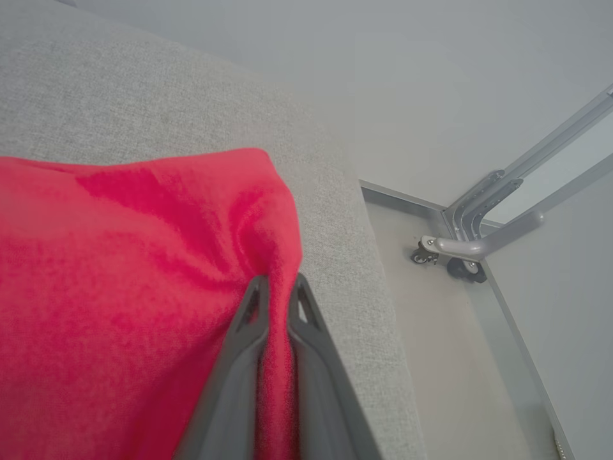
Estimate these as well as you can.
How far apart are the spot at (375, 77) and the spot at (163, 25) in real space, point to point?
around 0.357 m
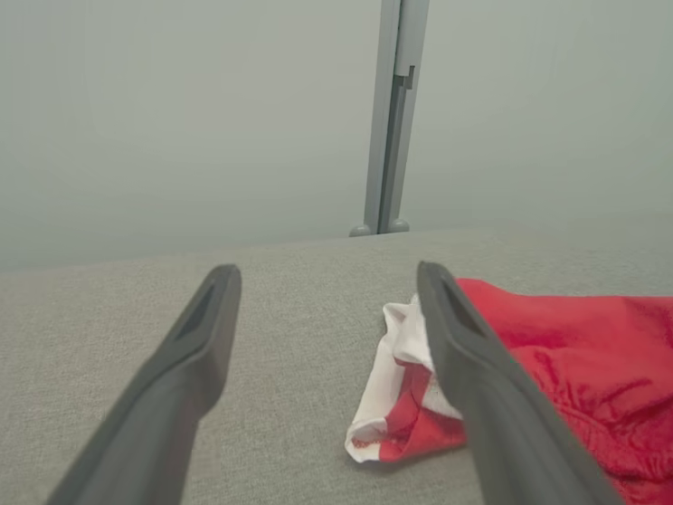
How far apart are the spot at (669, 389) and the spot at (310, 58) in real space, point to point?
around 0.553 m
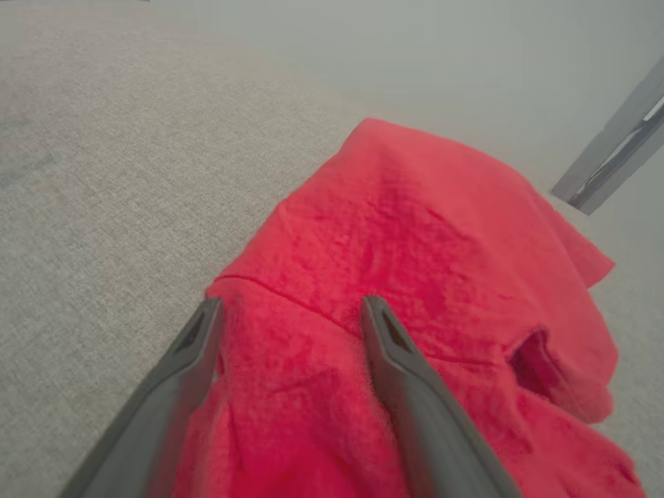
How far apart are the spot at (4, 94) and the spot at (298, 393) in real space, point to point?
around 0.267 m
